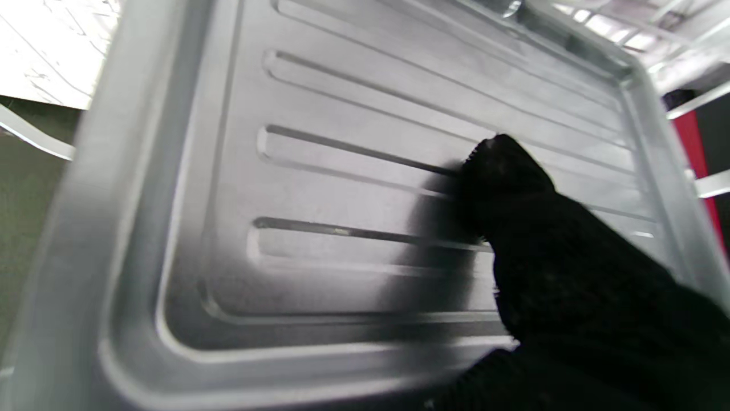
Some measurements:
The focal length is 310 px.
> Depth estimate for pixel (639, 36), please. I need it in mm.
185 mm
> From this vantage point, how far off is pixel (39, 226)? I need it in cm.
36.7 cm
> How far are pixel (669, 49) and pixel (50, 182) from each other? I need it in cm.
61.5 cm
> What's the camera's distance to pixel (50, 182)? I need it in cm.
38.1 cm
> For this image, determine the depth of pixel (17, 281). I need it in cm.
34.7 cm
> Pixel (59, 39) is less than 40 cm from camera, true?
Yes
